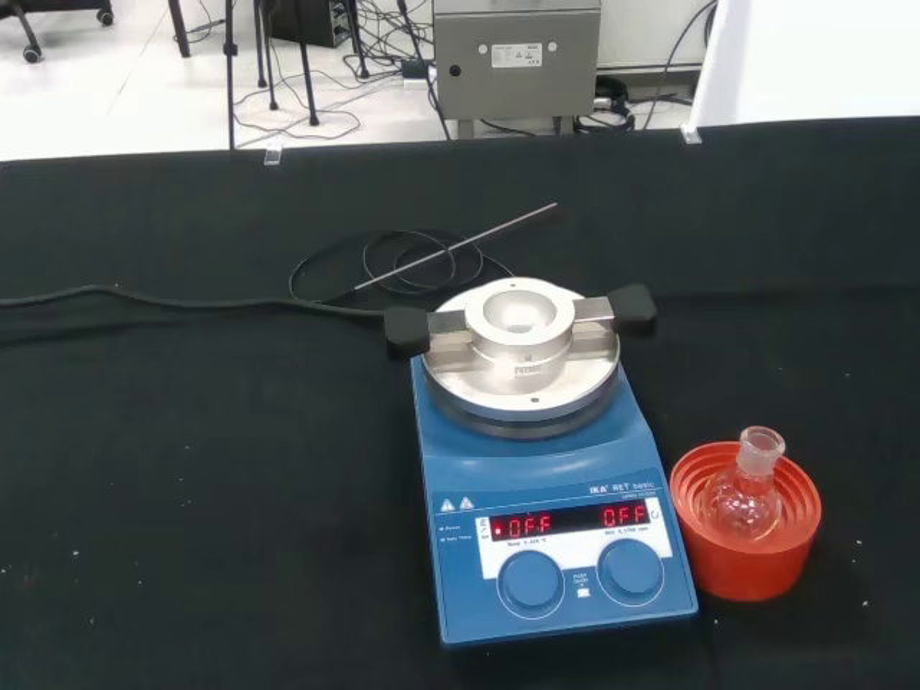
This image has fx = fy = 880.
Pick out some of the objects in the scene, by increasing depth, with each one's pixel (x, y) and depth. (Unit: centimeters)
red plastic bowl: [726, 567]; 55.2 cm
clear glass flask: [742, 500]; 56.5 cm
blue hotplate stirrer: [548, 505]; 56.6 cm
gray metal box: [498, 59]; 226.4 cm

